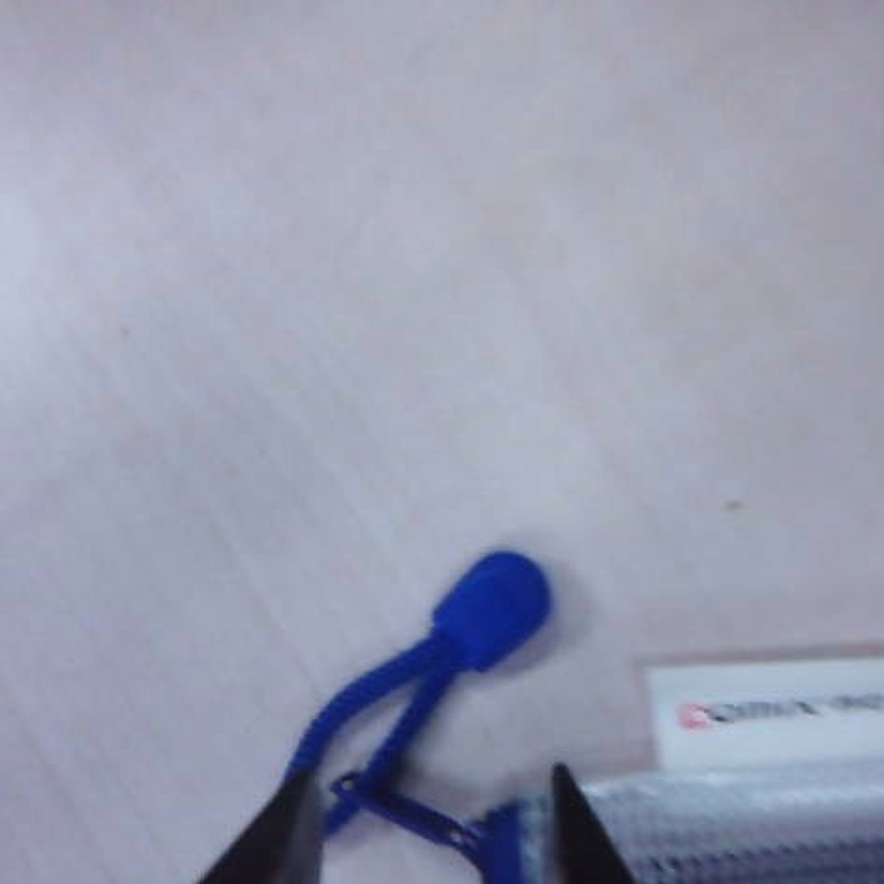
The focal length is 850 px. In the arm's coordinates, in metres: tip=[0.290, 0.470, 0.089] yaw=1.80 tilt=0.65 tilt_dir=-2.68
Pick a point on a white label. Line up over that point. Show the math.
White label: at (789, 708)
Where the gripper would land: (517, 694)
Error right in the picture ≈ 0.043 m
Error up in the picture ≈ 0.001 m
Picture right, in the arm's axes = (cos(yaw), sin(yaw)) = (cos(1.80), sin(1.80)) = (-0.227, 0.974)
Picture up, in the arm's axes = (-sin(yaw), cos(yaw)) = (-0.974, -0.227)
Move = error right · picture right + error up · picture up = 0.043 · (-0.227, 0.974) + 0.001 · (-0.974, -0.227) = (-0.011, 0.042) m
New position = tip + move = (0.290, 0.470) + (-0.011, 0.042) = (0.279, 0.512) m
Length of the move = √((-0.011)² + 0.042²) = 0.043 m
Already lined up (within 0.02 m)? 0.043 ≥ 0.02, so no
